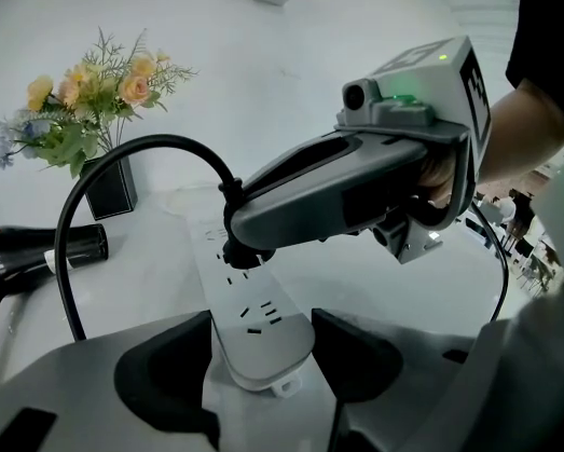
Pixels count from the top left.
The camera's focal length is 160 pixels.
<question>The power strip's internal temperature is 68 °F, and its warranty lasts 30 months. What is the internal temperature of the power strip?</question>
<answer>68 °F</answer>
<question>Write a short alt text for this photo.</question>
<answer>A gripper device holds a black plug over a power strip, with a vase of flowers behind it.</answer>
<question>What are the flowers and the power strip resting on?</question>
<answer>They are on a white tabletop.</answer>
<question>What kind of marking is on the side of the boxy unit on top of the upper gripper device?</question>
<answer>a blocky black-and-white pattern</answer>
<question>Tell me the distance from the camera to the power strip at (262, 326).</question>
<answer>75 mm</answer>
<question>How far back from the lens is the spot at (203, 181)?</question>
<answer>415 mm</answer>
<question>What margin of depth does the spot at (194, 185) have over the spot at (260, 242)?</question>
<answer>333 mm</answer>
